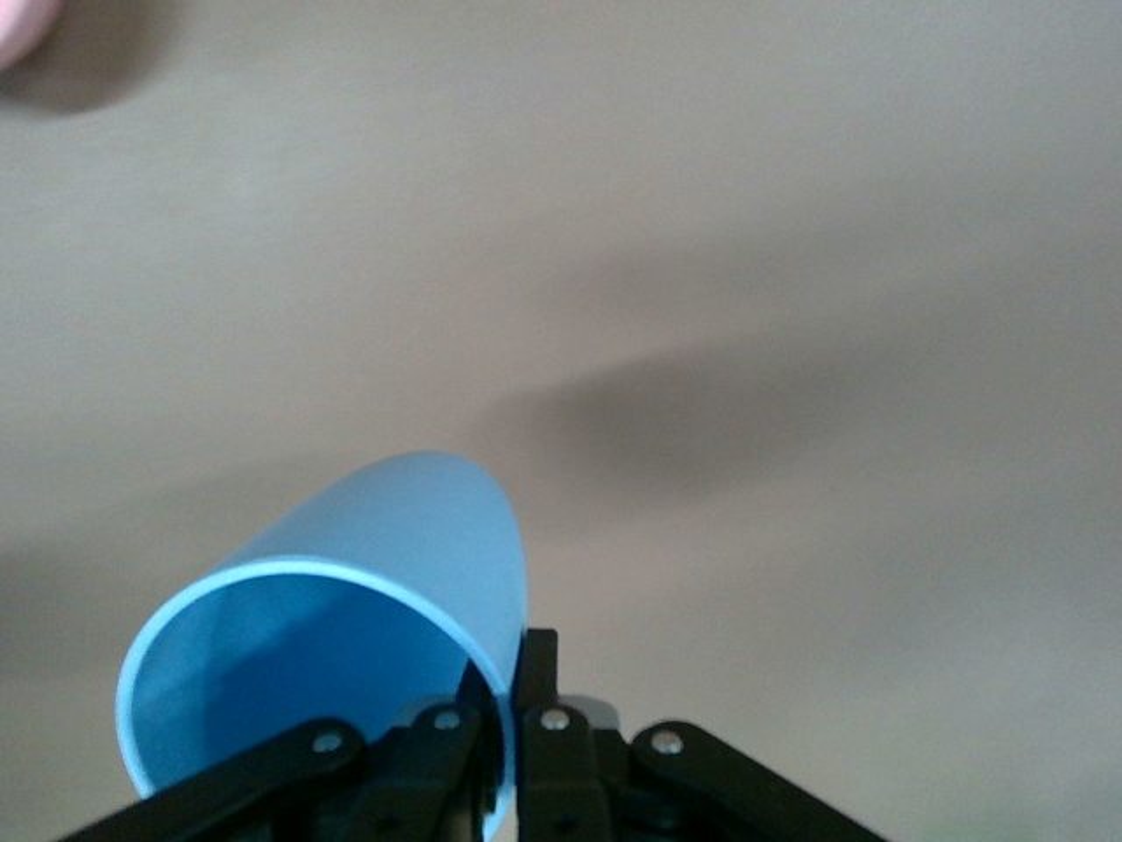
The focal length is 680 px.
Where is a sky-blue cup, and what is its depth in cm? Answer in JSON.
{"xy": [353, 613], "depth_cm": 20.8}
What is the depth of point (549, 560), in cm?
39.4
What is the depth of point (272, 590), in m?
0.185
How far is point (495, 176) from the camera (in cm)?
32.4
